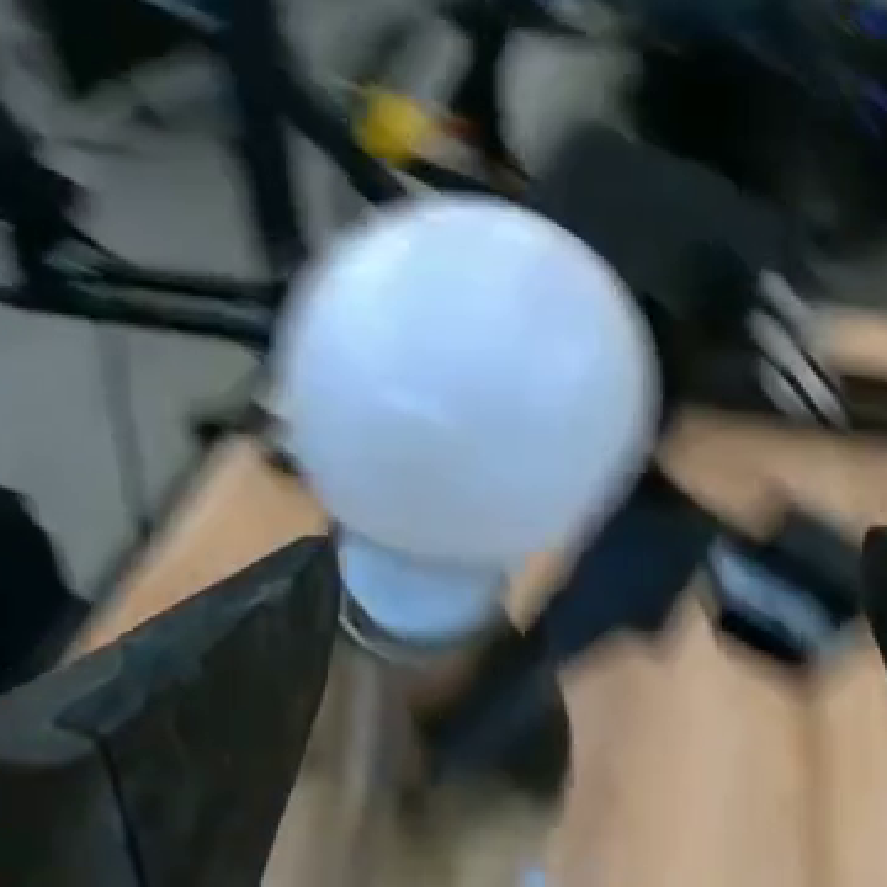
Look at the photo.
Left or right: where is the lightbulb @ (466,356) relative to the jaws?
Left.

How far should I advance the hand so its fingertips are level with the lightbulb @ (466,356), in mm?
26 millimeters.

